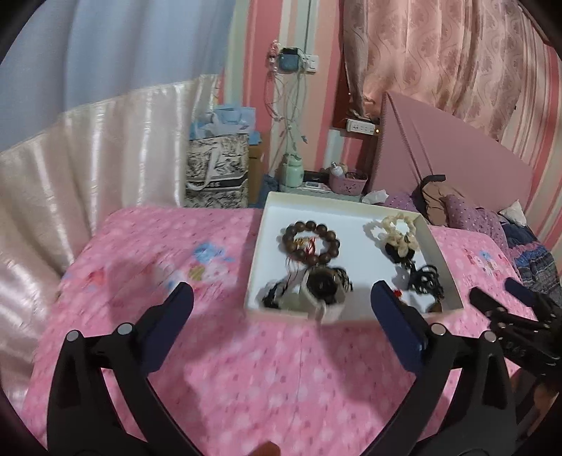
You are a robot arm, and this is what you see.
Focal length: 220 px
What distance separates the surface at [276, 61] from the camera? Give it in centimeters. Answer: 78.3 cm
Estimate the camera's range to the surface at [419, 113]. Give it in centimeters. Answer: 84.3 cm
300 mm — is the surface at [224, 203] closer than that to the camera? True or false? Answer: false
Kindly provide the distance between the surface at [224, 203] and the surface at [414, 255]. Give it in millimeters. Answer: 617 mm
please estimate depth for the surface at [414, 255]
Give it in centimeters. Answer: 35.6 cm
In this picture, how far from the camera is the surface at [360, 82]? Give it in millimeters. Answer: 800 mm
